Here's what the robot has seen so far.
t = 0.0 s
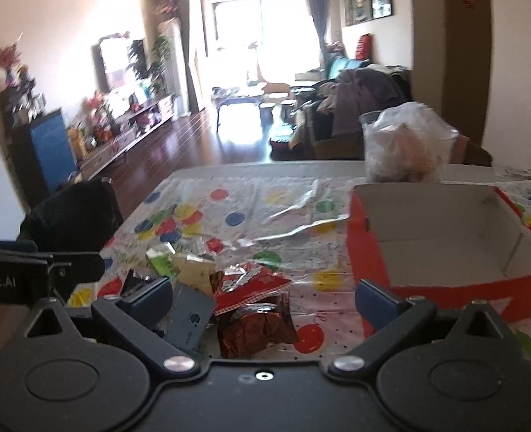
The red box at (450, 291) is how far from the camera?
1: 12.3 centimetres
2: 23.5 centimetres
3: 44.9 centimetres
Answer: 2: 23.5 centimetres
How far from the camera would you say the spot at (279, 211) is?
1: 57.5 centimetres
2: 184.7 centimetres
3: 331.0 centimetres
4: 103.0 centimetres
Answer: 1: 57.5 centimetres
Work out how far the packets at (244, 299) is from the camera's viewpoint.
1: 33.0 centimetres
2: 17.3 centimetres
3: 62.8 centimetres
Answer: 1: 33.0 centimetres
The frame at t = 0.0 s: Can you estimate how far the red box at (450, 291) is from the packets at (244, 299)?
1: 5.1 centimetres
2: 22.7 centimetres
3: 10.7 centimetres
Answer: 2: 22.7 centimetres
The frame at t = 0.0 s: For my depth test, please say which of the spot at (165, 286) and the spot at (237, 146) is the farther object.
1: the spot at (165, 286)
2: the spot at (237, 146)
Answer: 2: the spot at (237, 146)
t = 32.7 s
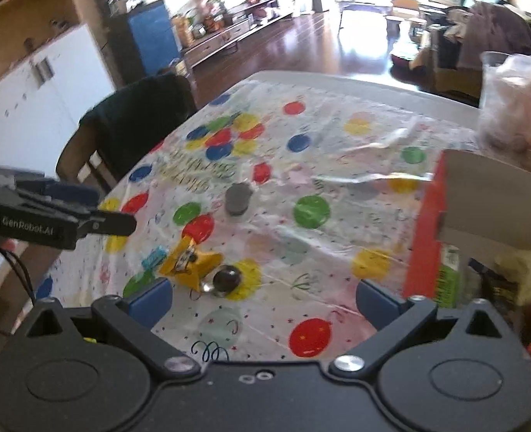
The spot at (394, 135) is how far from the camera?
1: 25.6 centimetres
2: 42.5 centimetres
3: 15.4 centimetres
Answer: 2: 42.5 centimetres
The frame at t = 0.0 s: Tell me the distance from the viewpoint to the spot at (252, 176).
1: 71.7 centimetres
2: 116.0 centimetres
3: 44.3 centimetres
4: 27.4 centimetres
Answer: 1: 71.7 centimetres
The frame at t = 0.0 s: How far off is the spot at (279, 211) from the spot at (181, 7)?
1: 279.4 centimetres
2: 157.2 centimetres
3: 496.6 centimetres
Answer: 3: 496.6 centimetres
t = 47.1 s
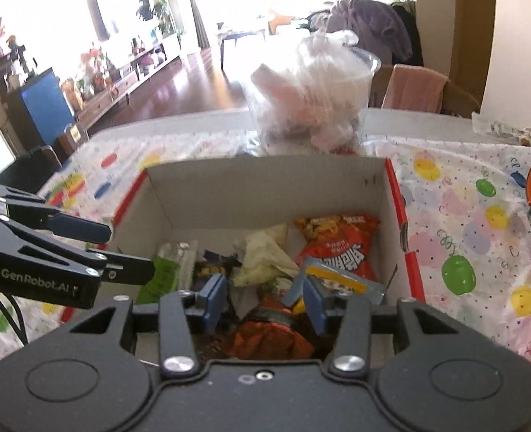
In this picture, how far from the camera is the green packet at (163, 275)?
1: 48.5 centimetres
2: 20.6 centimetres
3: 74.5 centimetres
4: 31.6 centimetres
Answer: 4: 31.6 centimetres
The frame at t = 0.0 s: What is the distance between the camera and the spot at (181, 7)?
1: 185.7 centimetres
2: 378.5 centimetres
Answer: 2: 378.5 centimetres
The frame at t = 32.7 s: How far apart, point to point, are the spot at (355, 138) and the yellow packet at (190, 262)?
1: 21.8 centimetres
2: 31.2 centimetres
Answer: 2: 31.2 centimetres
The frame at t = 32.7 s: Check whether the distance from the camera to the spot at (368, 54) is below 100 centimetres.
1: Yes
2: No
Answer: 2: No
